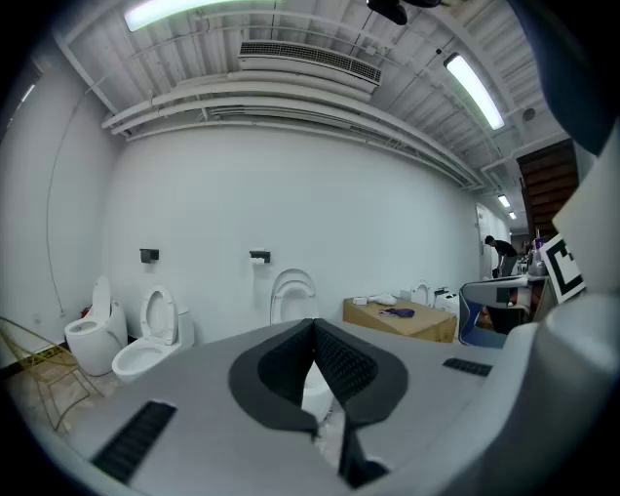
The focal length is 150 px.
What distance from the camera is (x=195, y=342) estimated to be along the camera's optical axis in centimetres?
107.0

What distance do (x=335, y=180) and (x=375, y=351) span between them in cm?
161.2

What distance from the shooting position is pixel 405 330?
0.69 meters

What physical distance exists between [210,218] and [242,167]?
1.889ft

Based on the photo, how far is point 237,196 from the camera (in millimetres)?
1241

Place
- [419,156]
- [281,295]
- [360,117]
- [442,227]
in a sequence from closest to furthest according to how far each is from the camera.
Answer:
[281,295] → [360,117] → [419,156] → [442,227]

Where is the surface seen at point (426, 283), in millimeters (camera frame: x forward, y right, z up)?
(1387, 1318, -402)

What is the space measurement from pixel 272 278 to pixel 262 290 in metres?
0.14

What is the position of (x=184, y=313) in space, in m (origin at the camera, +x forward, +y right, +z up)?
(0.889, -0.980, -0.514)

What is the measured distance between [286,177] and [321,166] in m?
0.40

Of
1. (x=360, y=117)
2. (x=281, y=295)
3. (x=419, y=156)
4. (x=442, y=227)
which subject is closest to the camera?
(x=281, y=295)

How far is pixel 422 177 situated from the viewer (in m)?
1.81

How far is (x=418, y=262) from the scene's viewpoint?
1.66 meters

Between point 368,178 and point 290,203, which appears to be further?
point 368,178

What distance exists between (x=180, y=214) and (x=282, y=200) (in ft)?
3.25

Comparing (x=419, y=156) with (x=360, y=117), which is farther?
(x=419, y=156)

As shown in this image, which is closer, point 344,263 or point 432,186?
point 344,263

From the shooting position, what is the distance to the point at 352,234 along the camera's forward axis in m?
1.46

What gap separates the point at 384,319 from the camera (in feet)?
2.88

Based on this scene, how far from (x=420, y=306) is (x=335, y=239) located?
1.03 metres

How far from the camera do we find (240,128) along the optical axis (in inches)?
49.70

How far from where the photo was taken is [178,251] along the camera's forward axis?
1099mm

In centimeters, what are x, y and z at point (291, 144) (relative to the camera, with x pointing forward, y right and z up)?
(138.0, -19.3, 111.1)
